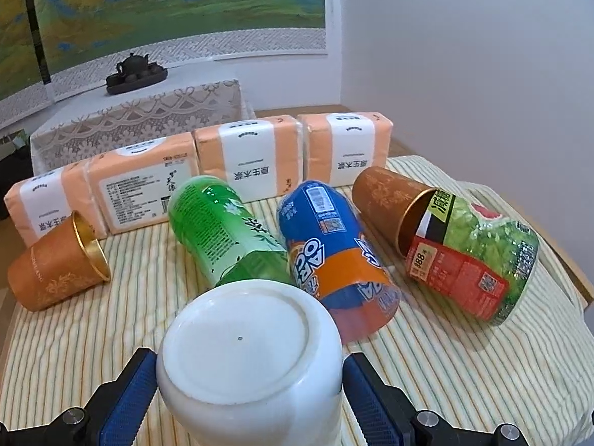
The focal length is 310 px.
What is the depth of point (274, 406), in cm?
8.7
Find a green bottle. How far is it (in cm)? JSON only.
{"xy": [231, 245], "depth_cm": 20.6}
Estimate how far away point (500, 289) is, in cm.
16.3
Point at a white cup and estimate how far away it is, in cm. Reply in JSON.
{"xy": [250, 359], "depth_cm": 9.9}
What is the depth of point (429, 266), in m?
0.207
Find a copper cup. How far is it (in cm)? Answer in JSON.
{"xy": [65, 263], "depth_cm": 22.3}
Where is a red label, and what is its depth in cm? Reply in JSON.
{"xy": [447, 270], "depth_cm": 19.4}
